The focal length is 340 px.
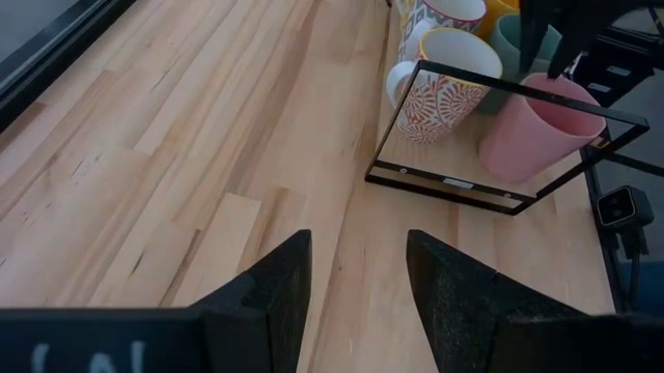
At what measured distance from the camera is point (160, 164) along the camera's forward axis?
37.9cm

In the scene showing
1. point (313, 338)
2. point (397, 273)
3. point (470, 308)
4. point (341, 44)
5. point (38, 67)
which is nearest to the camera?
point (470, 308)

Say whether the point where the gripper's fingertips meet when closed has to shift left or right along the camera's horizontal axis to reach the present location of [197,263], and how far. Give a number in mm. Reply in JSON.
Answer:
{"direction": "left", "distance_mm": 146}

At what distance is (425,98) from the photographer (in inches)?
13.26

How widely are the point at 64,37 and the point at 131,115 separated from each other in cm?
14.6

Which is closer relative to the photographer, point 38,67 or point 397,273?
point 397,273

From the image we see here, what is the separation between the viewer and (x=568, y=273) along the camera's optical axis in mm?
404

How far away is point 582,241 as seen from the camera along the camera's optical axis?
431mm

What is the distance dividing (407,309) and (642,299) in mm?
292

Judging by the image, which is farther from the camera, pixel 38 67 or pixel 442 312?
pixel 38 67

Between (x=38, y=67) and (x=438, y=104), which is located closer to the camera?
(x=438, y=104)

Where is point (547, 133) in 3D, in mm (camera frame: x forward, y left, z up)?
(316, -202, 54)

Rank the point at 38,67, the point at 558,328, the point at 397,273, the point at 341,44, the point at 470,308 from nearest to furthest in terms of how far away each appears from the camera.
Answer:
the point at 558,328 < the point at 470,308 < the point at 397,273 < the point at 38,67 < the point at 341,44

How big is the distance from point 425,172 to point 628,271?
281 mm

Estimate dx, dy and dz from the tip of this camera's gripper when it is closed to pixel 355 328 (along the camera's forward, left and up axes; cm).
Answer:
(22.0, -1.1, -11.8)

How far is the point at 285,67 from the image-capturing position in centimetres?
49.2

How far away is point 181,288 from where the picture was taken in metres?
0.319

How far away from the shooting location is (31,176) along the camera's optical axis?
13.60 inches

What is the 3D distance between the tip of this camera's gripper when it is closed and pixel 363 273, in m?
0.260

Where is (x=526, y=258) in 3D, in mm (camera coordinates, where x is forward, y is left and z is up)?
(404, -233, -84)

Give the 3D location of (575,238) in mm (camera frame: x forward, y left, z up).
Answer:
(432, -313, -64)

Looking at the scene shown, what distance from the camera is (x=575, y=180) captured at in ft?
1.587

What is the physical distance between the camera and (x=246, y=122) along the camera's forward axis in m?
0.430

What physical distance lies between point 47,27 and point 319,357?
0.527 m

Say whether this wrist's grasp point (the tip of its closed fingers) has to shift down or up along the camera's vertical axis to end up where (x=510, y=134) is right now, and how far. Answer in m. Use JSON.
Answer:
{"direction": "up", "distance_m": 0.077}

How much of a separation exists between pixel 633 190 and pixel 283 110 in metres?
0.457

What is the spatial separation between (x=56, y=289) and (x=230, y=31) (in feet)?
1.324
